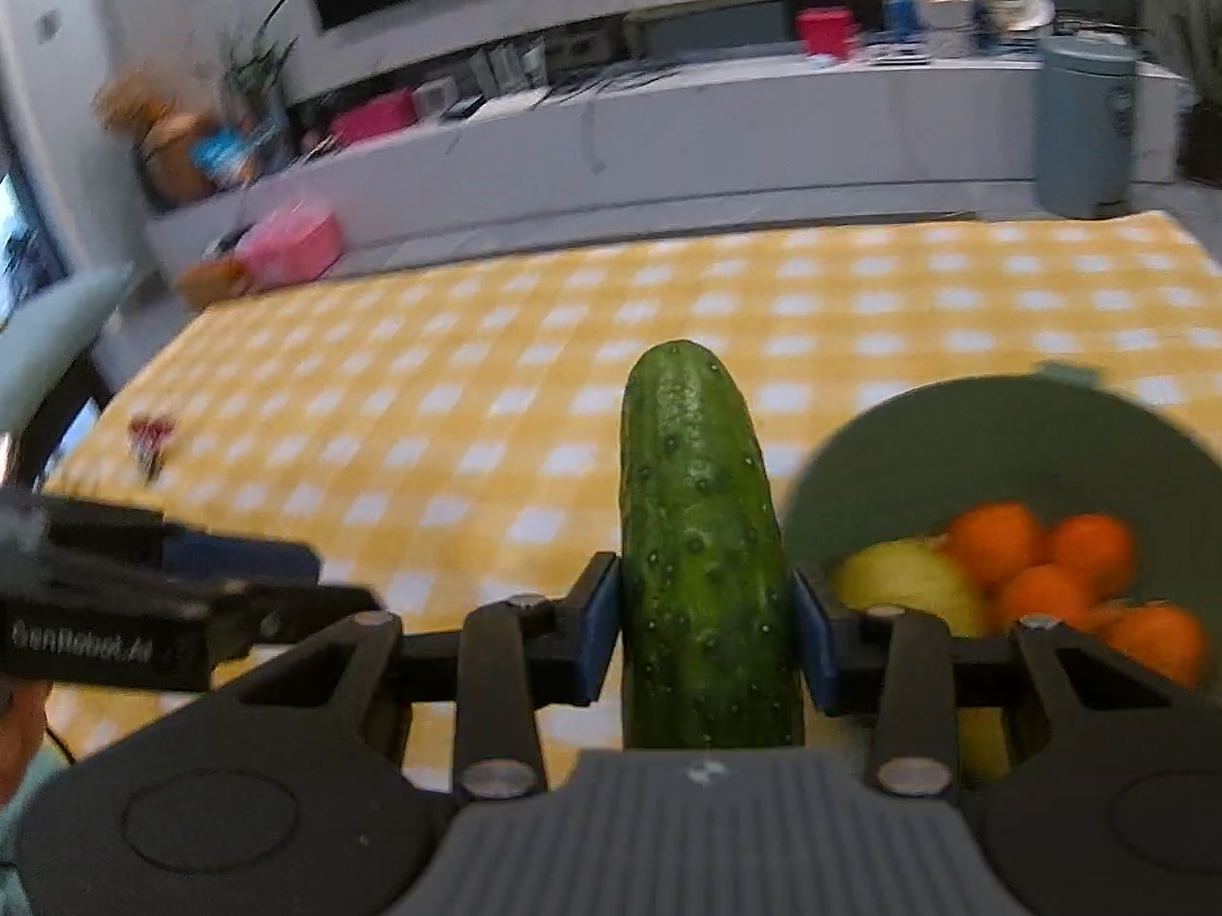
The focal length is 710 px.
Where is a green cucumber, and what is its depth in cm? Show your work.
Location: (696, 517)
Endpoints: (621, 547), (782, 543)
Size in the image = √((782 - 621)² + (547 - 543)²) = 161 px
Physical size ≈ 3.1 cm
Depth = focal length · physical size / size in the image = 710 · 3.1 / 161 = 13.7 cm
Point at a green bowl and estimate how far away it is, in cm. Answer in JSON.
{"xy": [1176, 511], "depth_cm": 25.9}
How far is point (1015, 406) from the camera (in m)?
0.302
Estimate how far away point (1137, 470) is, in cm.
27.6
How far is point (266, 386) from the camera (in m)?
0.579
